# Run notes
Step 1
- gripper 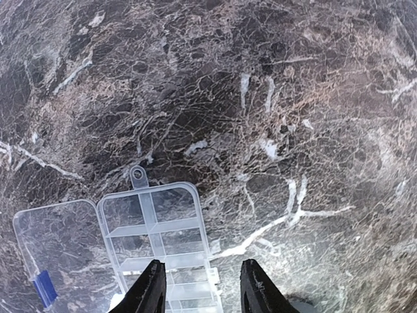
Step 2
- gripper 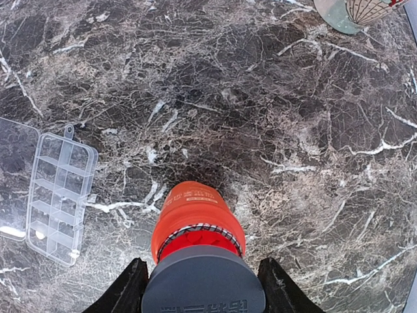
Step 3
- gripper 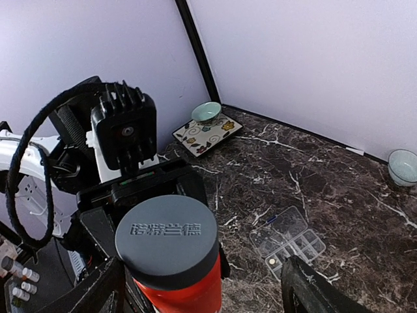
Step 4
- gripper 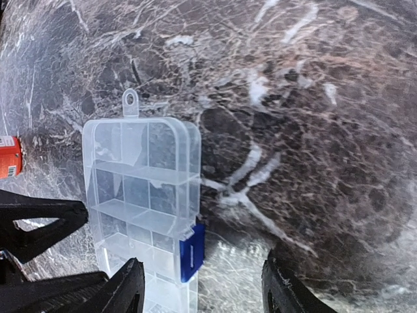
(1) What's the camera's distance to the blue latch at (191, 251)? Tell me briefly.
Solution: Around 0.098 m.
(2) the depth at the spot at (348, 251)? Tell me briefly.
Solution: 0.079 m, roughly.
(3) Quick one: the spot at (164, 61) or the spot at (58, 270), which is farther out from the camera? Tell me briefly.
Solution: The spot at (58, 270), I'd say.
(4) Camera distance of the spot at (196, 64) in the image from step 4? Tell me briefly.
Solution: Roughly 0.099 m.
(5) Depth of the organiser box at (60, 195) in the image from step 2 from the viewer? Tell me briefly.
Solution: Close to 0.197 m.
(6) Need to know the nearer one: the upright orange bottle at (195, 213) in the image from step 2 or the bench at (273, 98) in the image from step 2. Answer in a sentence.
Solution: The upright orange bottle is closer to the camera.
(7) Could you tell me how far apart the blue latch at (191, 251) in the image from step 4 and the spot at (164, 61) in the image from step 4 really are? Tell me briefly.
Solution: roughly 0.095 m
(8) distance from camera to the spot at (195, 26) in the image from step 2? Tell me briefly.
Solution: Around 0.199 m.
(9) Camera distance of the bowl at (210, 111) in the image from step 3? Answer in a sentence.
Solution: I'd estimate 0.840 m.
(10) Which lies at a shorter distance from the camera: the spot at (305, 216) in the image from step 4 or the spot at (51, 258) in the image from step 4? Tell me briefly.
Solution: Closer: the spot at (305, 216) in the image from step 4
